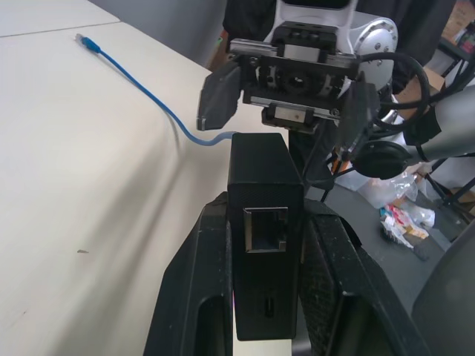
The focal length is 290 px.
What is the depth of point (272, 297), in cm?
8.6
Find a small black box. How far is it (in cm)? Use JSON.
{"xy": [264, 183], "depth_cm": 7.9}
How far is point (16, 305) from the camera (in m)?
0.149
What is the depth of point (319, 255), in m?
0.067
